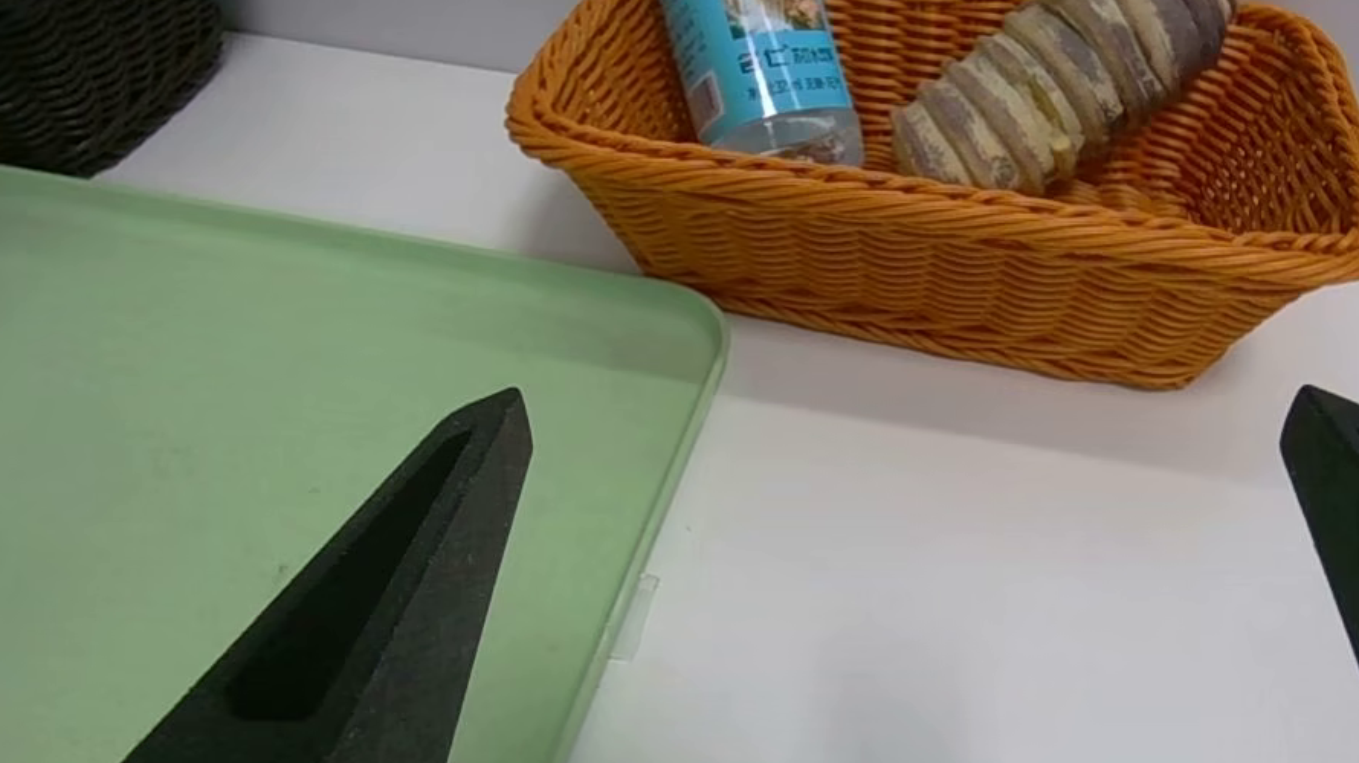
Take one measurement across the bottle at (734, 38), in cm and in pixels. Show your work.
Physical size ≈ 5.9 cm
Endpoints: (676, 55), (824, 14)
Size in the image = √((824 - 676)² + (55 - 14)²) = 154 px
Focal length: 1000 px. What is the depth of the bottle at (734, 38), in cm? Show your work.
Depth = focal length · physical size / size in the image = 1000 · 5.9 / 154 = 38.3 cm
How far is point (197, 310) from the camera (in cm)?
38.1
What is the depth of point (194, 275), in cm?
39.5
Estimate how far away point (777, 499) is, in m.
0.337
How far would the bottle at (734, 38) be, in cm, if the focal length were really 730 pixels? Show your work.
Depth = focal length · physical size / size in the image = 730 · 5.9 / 154 = 28.0 cm
